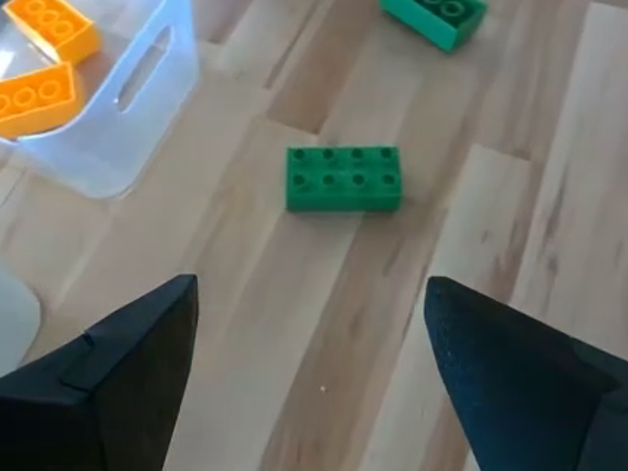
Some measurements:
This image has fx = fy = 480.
Taking the top-left corner as the origin, which would have the maximum y pixel coordinate, the green block at (343, 179) or the orange block at (60, 31)? Answer: The green block
If the camera image is displayed rotated a half-turn, which side, left or right, would the green block at (343, 179) be on relative to the orange block at (60, 31)? Answer: Left
Which of the orange block at (60, 31) or the green block at (343, 179) has the larger y coordinate if y increases downward in the image? Answer: The green block
